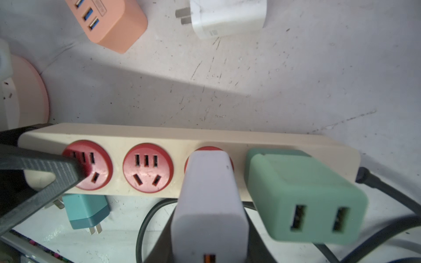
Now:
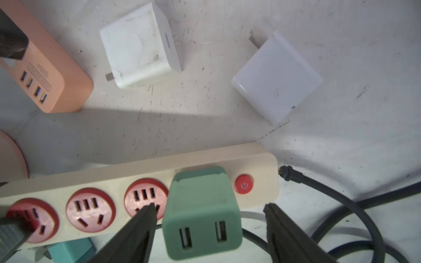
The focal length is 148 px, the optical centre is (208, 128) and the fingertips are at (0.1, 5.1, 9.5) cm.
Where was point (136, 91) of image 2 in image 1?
[199, 42]
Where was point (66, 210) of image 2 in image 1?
[124, 162]
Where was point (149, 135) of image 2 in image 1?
[201, 97]
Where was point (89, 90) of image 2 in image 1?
[142, 30]
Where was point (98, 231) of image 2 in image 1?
[151, 192]
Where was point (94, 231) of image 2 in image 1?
[147, 192]
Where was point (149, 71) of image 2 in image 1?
[238, 13]
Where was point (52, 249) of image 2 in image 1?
[67, 199]
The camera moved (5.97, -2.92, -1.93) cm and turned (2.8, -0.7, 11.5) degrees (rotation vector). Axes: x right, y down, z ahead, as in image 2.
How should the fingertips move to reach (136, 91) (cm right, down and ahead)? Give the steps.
Same point in image 1: (199, 42)
Lens distortion: small
With the camera's turn undone = (199, 42) rotated by (-2.8, 0.7, -11.5) degrees = (185, 55)
Shift in x = 185 - 136 = 49 px
Pixels from centre = 185 - 208 = -23 px
Depth = (focal length · move right - pixels from centre · move ahead) / shift = (148 · 5.97 - (-23) · (-1.93)) / 49 = (883.56 - 44.39) / 49 = 839.17 / 49 = 17.1 cm
Right of the camera ≈ -8.3 cm
Down from the camera ≈ -4.0 cm
Offset = (right, down, depth) - fingertips = (-8.3, -4.0, 17.1) - (0.1, 5.1, 9.5) = (-8.4, -9.1, 7.6) cm
Between the fingers? no
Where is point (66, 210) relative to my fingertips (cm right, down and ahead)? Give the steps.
Same point in image 1: (124, 162)
Lens distortion: small
With the camera's turn undone = (124, 162) rotated by (-2.8, 0.7, -11.5) degrees = (134, 186)
Shift in x = 134 - 66 = 68 px
Pixels from centre = 134 - 208 = -74 px
Depth = (focal length · move right - pixels from centre · move ahead) / shift = (148 · 5.97 - (-74) · (-1.93)) / 68 = (883.56 - 142.82) / 68 = 740.74 / 68 = 10.9 cm
Right of the camera ≈ -10.5 cm
Down from the camera ≈ 5.7 cm
Offset = (right, down, depth) - fingertips = (-10.5, 5.7, 10.9) - (0.1, 5.1, 9.5) = (-10.6, 0.6, 1.4) cm
Between the fingers? no
